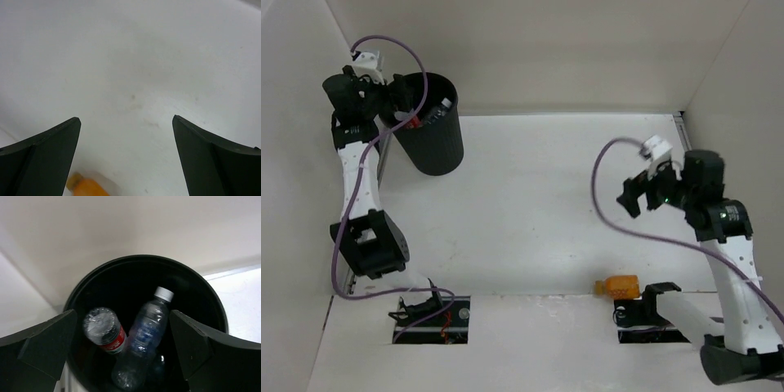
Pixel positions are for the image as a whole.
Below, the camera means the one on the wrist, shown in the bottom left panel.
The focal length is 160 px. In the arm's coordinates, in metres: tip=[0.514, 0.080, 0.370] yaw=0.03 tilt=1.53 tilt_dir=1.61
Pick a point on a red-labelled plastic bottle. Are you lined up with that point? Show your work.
Red-labelled plastic bottle: at (105, 331)
Where the gripper would land, going straight down: (137, 363)
Error right in the picture ≈ -0.052 m
Error up in the picture ≈ 0.041 m
Picture right, in the arm's axes = (cos(yaw), sin(yaw)) = (cos(0.03), sin(0.03)) = (1.000, 0.030)
Picture up, in the arm's axes = (-sin(yaw), cos(yaw)) = (-0.030, 1.000)
Move = error right * picture right + error up * picture up = -0.052 * (1.000, 0.030) + 0.041 * (-0.030, 1.000) = (-0.053, 0.039) m
Target = tip + move = (0.514, 0.080) + (-0.053, 0.039) = (0.461, 0.119) m
Distance to move = sqrt((-0.053)^2 + 0.039^2) = 0.066 m
Lined up (within 0.02 m)? 0.066 >= 0.02, so no
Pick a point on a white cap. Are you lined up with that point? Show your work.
White cap: at (164, 294)
Where the gripper would land, going straight down: (137, 363)
Error right in the picture ≈ 0.060 m
Error up in the picture ≈ 0.117 m
Picture right, in the arm's axes = (cos(yaw), sin(yaw)) = (cos(0.03), sin(0.03)) = (1.000, 0.030)
Picture up, in the arm's axes = (-sin(yaw), cos(yaw)) = (-0.030, 1.000)
Move = error right * picture right + error up * picture up = 0.060 * (1.000, 0.030) + 0.117 * (-0.030, 1.000) = (0.056, 0.119) m
Target = tip + move = (0.514, 0.080) + (0.056, 0.119) = (0.570, 0.199) m
Distance to move = sqrt(0.056^2 + 0.119^2) = 0.132 m
Lined up (within 0.02 m)? 0.132 >= 0.02, so no
